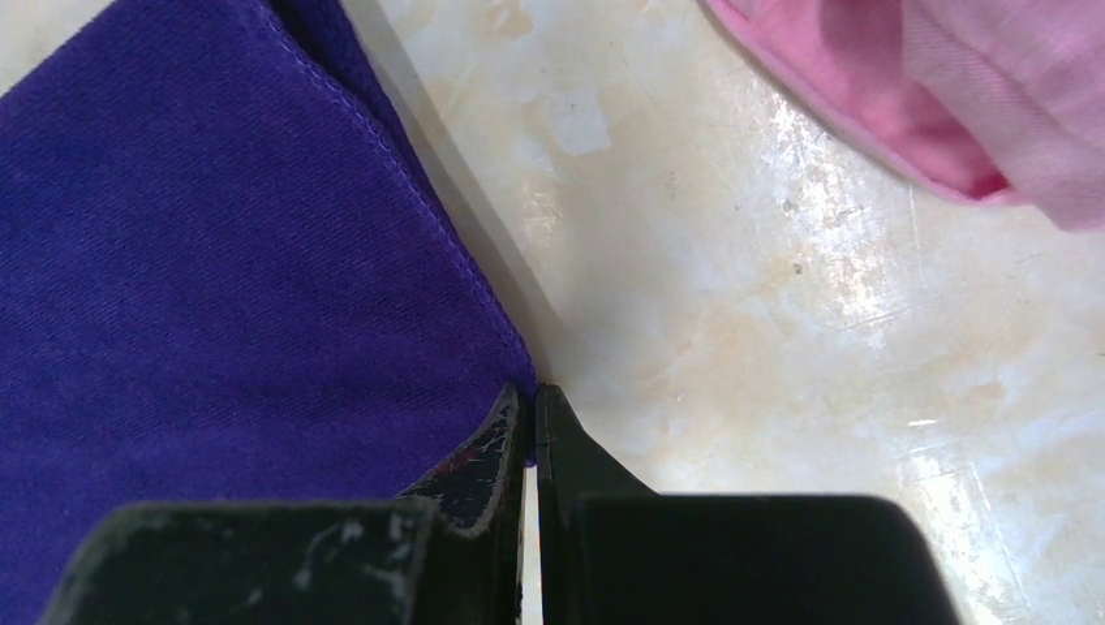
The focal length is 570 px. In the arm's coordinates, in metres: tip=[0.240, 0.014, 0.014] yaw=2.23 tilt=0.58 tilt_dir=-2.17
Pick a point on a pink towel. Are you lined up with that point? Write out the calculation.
Pink towel: pixel (957, 83)
Going straight down, the gripper lands at: (538, 393)
Offset right in the picture ~ 0.073 m
Offset up in the picture ~ 0.073 m
Picture right, in the arm's axes = (cos(yaw), sin(yaw)) = (cos(2.23), sin(2.23)) = (-0.612, 0.790)
Picture up, in the arm's axes = (-sin(yaw), cos(yaw)) = (-0.790, -0.612)
Move = offset right * picture right + offset up * picture up = 0.073 * (-0.612, 0.790) + 0.073 * (-0.790, -0.612) = (-0.102, 0.013) m
Goal = tip + move = (0.240, 0.014) + (-0.102, 0.013) = (0.138, 0.027) m
Length of the move = sqrt((-0.102)**2 + 0.013**2) = 0.103 m
Lined up (within 0.02 m)? 0.103 >= 0.02, so no
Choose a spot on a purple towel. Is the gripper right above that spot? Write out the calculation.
Purple towel: pixel (262, 350)
Going straight down, the gripper lands at: (538, 393)
Offset right in the picture ~ -0.079 m
Offset up in the picture ~ 0.006 m
Picture right, in the arm's axes = (cos(yaw), sin(yaw)) = (cos(2.23), sin(2.23)) = (-0.612, 0.790)
Picture up, in the arm's axes = (-sin(yaw), cos(yaw)) = (-0.790, -0.612)
Move = offset right * picture right + offset up * picture up = -0.079 * (-0.612, 0.790) + 0.006 * (-0.790, -0.612) = (0.044, -0.066) m
Goal = tip + move = (0.240, 0.014) + (0.044, -0.066) = (0.284, -0.052) m
Length of the move = sqrt(0.044**2 + (-0.066)**2) = 0.079 m
Lined up (within 0.02 m)? 0.079 >= 0.02, so no
